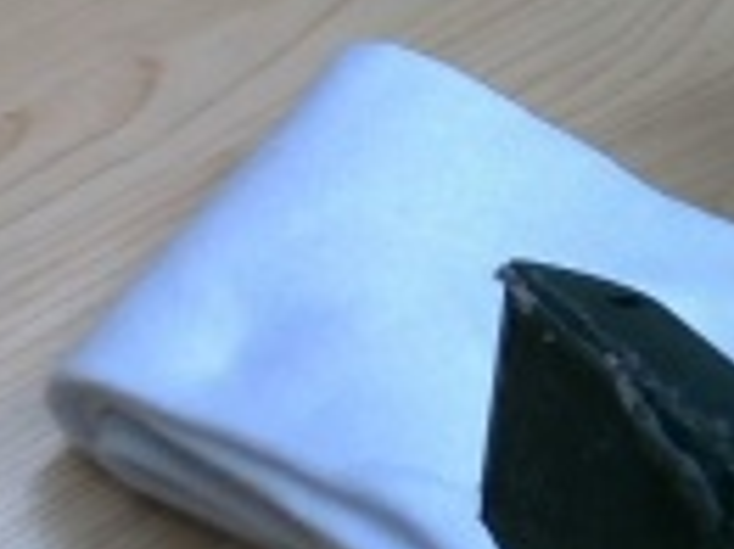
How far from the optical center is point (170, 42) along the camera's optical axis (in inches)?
10.24

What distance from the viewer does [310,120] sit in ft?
0.65

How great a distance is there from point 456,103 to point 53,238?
2.91 inches

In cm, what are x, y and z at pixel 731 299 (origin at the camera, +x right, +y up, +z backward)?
(5.0, -0.4, -18.6)

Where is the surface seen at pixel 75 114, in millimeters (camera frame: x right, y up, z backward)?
(-58, 32, -238)

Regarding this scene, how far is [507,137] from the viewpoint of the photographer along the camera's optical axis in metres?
0.20

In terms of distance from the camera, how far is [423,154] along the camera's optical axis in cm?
19.1

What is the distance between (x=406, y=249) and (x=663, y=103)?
0.13m

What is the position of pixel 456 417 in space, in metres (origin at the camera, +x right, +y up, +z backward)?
(0.010, -0.018, -0.160)

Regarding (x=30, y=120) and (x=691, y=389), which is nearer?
(x=691, y=389)

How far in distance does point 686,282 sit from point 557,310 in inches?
3.84

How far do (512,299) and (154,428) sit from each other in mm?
78

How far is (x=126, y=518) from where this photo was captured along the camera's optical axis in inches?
7.15

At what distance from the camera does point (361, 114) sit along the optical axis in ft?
0.65

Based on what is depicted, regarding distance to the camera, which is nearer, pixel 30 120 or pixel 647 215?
pixel 647 215

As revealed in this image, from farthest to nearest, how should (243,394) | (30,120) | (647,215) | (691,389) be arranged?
(30,120) > (647,215) > (243,394) > (691,389)

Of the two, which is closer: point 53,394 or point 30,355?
point 53,394

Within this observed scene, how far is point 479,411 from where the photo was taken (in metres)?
0.16

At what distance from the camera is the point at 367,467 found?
15.1 centimetres

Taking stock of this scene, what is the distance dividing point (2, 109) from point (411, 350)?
0.362 ft

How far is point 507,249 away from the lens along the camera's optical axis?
7.23 inches

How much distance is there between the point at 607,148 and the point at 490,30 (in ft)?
0.14

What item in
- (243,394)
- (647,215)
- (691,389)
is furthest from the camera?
(647,215)
